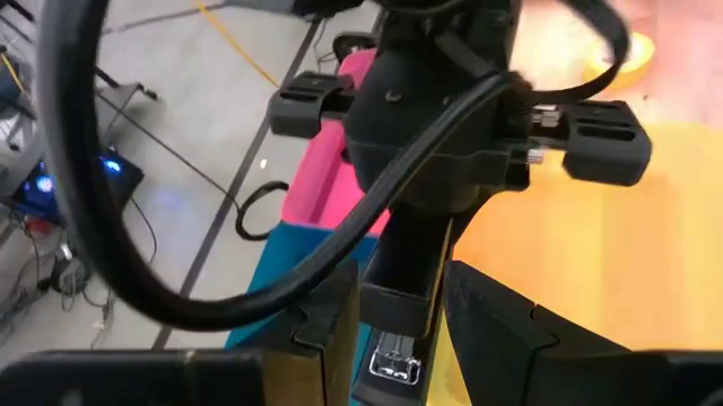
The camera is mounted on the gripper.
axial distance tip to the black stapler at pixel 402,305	0.020m
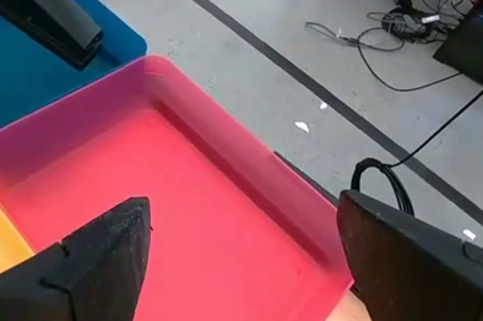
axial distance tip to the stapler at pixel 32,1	0.258m
